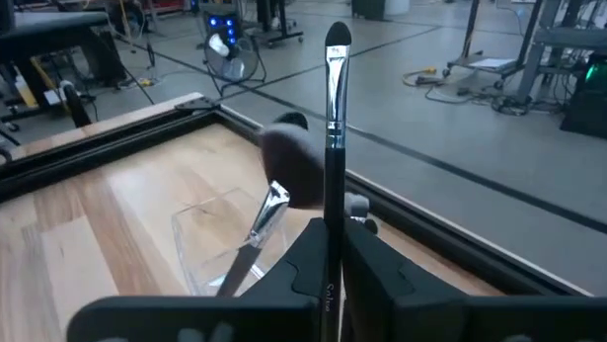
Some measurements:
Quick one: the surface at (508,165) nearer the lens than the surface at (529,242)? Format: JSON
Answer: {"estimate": false}
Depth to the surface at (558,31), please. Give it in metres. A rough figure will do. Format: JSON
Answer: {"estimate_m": 2.1}
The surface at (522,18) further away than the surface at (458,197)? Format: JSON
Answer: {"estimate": true}
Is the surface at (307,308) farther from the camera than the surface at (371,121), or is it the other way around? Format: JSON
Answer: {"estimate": "surface at (371,121)"}
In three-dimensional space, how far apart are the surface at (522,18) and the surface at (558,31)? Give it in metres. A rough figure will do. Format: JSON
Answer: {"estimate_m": 2.0}
